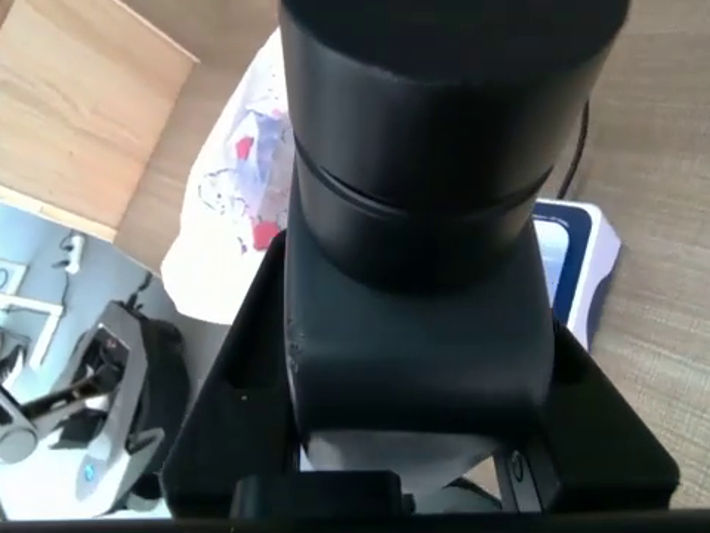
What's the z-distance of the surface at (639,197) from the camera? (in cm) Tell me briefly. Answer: The surface at (639,197) sits about 34.4 cm away.
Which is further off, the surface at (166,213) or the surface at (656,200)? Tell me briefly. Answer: My answer is the surface at (166,213).
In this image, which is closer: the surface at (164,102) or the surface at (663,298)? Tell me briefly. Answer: The nearer one is the surface at (663,298).
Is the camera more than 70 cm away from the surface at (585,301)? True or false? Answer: false
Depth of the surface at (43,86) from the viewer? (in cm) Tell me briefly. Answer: The camera is 65.1 cm from the surface at (43,86).
